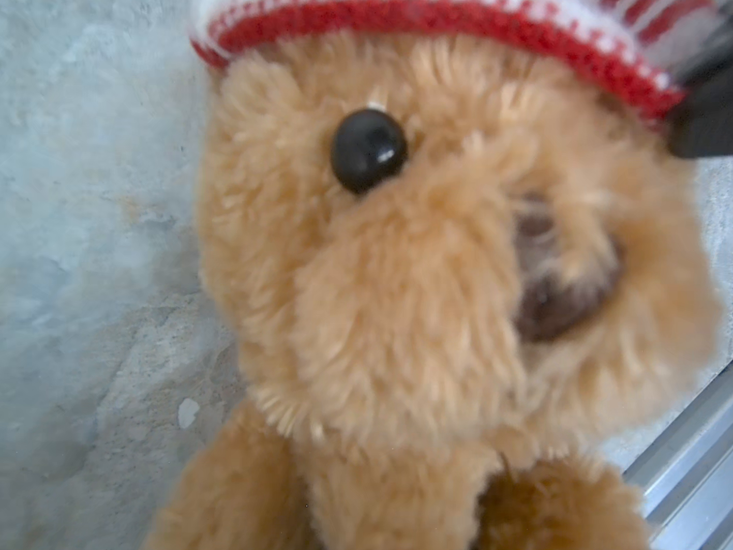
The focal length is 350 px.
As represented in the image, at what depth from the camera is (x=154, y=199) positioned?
0.460 feet

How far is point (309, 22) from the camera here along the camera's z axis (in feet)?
0.220

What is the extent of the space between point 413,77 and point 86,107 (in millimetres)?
141

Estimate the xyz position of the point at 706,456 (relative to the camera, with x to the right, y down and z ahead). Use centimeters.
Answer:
(18.2, 9.0, 16.7)

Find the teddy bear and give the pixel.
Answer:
(400,285)

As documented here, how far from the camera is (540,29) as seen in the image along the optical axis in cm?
5.5

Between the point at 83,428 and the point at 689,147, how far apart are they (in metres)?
0.184

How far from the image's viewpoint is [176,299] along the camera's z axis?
0.136 metres

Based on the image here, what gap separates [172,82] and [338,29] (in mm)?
113

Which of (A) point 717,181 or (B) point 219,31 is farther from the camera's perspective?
(A) point 717,181

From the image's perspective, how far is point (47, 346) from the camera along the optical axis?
12.8cm

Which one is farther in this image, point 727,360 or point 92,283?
point 727,360

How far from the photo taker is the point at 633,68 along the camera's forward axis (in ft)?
0.180

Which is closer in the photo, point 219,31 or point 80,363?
point 219,31

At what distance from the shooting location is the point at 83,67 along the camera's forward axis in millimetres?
143

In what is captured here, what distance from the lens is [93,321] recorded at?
5.16 inches

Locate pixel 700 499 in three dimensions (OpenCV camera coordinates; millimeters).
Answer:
(174, 109, 162)
